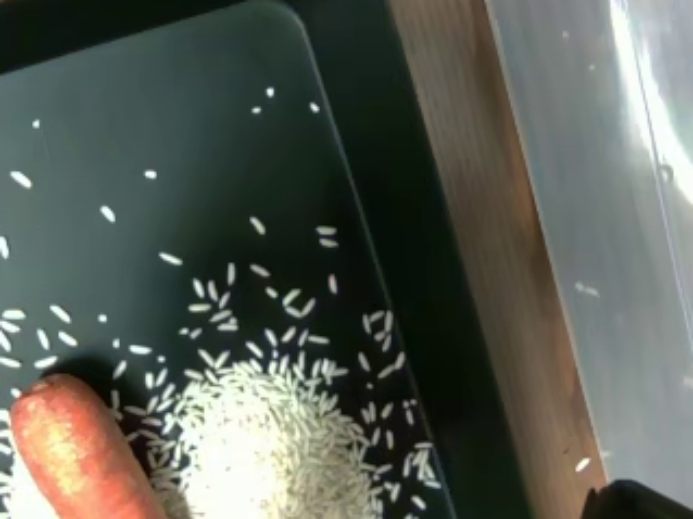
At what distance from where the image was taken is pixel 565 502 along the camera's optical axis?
290mm

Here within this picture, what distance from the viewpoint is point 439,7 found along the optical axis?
251mm

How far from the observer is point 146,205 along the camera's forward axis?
0.705ft

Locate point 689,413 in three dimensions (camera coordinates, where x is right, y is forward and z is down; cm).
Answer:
(10.3, 22.8, 4.7)

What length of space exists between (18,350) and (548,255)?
0.191 metres

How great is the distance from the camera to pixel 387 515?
256 mm

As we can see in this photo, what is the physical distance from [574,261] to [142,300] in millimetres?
150

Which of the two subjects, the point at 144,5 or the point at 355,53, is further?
the point at 355,53

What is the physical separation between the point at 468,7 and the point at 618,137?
76mm

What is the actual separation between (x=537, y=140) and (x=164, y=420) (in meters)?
0.157

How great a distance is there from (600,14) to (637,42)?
1.5 cm

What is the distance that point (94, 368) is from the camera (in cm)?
21.2

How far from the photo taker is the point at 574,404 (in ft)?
0.941

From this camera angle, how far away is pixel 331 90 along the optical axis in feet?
0.762

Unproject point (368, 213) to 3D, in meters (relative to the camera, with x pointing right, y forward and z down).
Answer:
(0.006, 0.242, -0.015)

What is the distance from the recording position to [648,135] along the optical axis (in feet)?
0.660

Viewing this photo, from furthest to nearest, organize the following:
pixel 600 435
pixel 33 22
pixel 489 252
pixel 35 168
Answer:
1. pixel 600 435
2. pixel 489 252
3. pixel 35 168
4. pixel 33 22

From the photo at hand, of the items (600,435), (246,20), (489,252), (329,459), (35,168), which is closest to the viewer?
(35,168)

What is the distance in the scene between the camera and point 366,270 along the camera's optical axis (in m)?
0.245

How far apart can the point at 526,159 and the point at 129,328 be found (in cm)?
15.1

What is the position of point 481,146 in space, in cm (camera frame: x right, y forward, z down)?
(4.7, 26.1, -4.0)

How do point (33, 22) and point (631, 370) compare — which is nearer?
point (33, 22)

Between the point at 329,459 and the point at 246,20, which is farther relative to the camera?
the point at 329,459
